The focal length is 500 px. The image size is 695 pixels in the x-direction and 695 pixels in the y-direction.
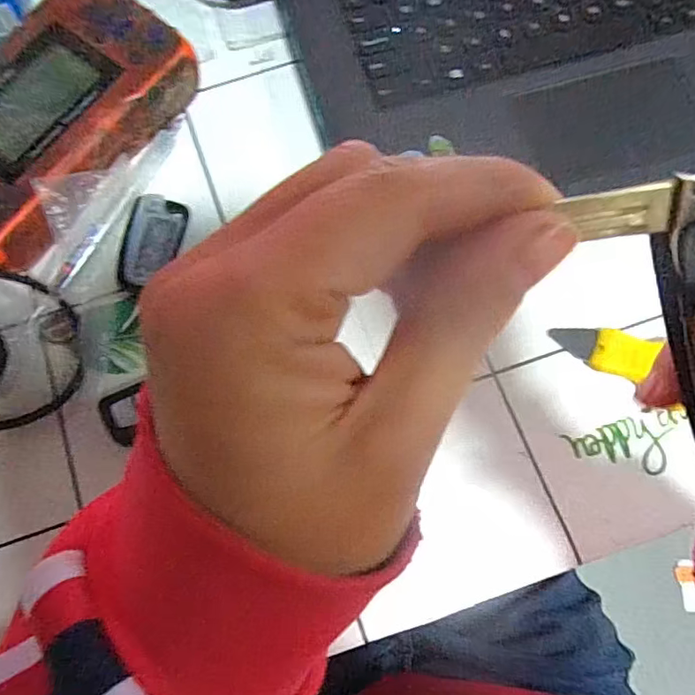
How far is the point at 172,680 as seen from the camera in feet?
0.308

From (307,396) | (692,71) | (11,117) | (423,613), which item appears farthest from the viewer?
(692,71)

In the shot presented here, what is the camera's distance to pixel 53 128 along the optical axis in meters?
0.281

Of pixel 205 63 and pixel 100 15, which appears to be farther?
pixel 205 63

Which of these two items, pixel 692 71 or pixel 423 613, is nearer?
pixel 423 613

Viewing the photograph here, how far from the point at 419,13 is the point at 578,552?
12.76 inches

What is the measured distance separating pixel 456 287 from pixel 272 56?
320 millimetres

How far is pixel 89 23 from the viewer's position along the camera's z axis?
0.300 meters

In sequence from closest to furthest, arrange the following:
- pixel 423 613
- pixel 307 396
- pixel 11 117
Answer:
pixel 307 396 < pixel 423 613 < pixel 11 117

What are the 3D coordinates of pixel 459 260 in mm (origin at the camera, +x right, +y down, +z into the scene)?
(19, -14, 89)

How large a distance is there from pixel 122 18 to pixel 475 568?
14.49 inches

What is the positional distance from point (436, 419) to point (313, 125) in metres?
0.283

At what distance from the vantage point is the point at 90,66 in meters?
0.291

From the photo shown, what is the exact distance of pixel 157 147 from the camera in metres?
0.314

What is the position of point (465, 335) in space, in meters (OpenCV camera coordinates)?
(0.021, -0.002, 0.093)

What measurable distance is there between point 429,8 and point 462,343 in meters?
0.316

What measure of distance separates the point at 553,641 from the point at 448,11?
40.6 centimetres

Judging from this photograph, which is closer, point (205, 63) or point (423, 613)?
point (423, 613)

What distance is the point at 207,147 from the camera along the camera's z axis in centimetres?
32.3

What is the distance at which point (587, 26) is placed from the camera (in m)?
0.333

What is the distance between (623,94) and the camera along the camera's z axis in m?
0.320

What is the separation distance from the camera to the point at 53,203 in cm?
26.9

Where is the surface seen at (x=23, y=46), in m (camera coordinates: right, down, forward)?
(-0.190, -0.175, 0.297)
